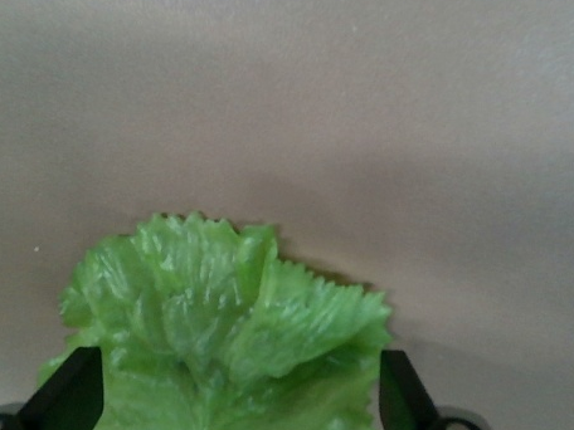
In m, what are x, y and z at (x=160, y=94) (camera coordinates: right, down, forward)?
(-0.039, -0.037, 0.146)

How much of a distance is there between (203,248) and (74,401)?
55 mm

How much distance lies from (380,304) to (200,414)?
0.236 feet

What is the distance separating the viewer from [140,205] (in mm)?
158

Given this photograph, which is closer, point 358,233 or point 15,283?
point 358,233

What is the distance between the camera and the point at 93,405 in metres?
0.147

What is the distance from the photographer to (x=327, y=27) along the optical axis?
0.135 m

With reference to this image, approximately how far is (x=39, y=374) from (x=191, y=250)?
0.272 feet

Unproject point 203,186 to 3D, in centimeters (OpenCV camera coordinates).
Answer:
(-2.7, -0.9, 15.4)

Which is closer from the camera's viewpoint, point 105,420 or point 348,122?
point 348,122

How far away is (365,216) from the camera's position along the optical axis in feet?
0.493

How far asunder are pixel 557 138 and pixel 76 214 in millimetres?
151

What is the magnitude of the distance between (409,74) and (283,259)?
2.68 inches

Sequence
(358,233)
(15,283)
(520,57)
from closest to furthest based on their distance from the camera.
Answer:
(520,57), (358,233), (15,283)

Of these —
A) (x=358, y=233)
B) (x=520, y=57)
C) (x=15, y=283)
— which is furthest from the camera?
(x=15, y=283)

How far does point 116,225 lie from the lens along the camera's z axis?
16.1 centimetres

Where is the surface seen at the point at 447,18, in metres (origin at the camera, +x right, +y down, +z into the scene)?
(0.044, -0.054, 0.131)

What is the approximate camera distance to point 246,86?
14.2 centimetres

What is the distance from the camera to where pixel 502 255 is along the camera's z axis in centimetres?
14.9

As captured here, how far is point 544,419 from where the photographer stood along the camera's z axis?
0.164 metres

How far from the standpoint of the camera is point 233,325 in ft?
0.523

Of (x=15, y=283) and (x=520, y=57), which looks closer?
(x=520, y=57)
